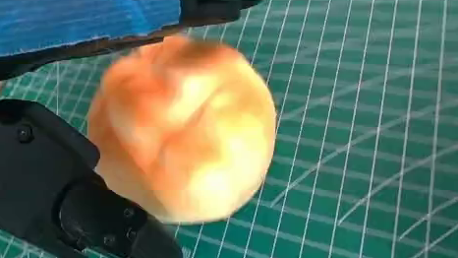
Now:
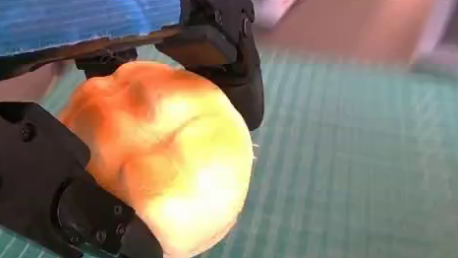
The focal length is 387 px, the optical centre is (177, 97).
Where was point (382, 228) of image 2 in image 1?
out of view
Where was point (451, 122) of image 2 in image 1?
out of view
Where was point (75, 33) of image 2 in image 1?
on the gripper
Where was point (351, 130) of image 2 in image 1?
out of view
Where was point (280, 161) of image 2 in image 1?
out of view
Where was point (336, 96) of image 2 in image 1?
out of view
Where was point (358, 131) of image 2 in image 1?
out of view
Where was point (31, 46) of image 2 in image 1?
on the gripper
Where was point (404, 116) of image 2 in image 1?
out of view
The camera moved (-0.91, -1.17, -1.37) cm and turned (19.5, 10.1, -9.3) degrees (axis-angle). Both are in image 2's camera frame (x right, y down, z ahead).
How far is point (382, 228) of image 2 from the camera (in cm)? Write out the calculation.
Match in image 1: out of view, so can't triangulate
Depth by eye ≈ 19.0 cm
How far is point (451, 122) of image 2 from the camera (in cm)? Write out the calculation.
Match in image 1: out of view, so can't triangulate
Depth by eye ≈ 24.2 cm
